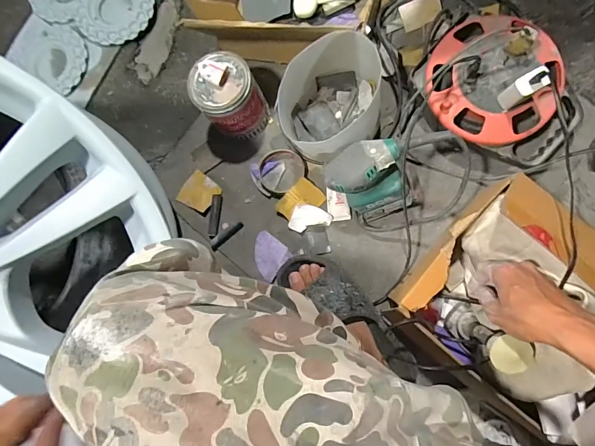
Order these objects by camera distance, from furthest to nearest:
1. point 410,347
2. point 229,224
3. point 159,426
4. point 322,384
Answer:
point 229,224, point 410,347, point 322,384, point 159,426

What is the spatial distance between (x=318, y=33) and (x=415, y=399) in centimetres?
51.4

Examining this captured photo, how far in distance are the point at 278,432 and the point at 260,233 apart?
45.9cm

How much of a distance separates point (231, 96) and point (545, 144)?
509 mm

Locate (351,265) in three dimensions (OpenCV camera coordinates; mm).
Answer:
(97, 76, 672)

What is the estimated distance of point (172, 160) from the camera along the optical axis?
2.435 feet

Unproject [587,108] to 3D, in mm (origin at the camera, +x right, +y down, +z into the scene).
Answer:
(498, -197, 648)

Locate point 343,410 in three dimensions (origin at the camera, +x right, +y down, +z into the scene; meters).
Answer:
(0.032, 0.130, 0.262)

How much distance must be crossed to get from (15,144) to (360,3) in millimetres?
620

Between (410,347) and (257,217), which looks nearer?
(410,347)

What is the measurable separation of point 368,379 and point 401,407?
0.032m

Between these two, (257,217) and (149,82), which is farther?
(149,82)

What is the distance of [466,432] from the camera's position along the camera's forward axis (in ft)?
1.112

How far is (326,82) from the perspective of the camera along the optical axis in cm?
66.5

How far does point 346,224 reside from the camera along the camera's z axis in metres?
0.670

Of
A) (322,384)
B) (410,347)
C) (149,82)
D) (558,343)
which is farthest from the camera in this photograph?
(149,82)

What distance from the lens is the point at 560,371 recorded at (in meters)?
0.422

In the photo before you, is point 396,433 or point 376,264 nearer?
point 396,433

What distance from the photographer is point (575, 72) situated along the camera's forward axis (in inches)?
25.84

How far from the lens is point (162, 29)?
0.786 meters

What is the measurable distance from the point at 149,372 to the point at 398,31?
0.712 metres

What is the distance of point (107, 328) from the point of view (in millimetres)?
228

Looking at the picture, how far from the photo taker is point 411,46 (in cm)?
68.3
